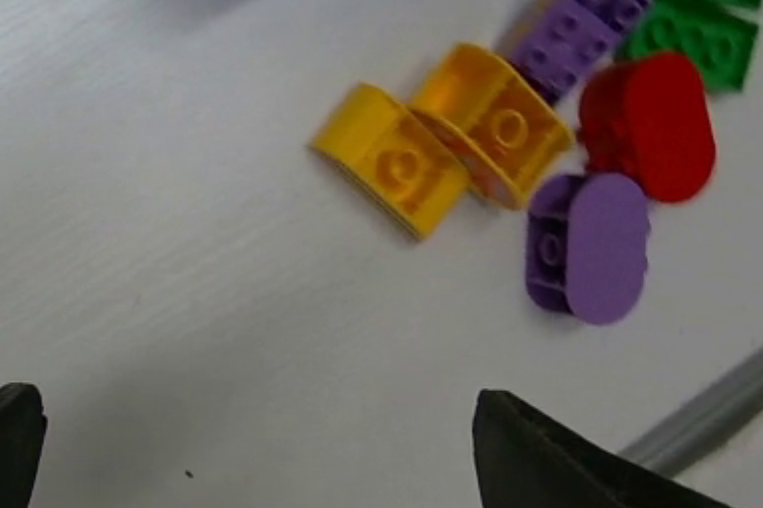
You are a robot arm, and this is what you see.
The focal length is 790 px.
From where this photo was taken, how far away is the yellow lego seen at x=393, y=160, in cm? 30cm.
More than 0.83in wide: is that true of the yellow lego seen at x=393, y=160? Yep.
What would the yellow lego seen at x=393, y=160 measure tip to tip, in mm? 60mm.
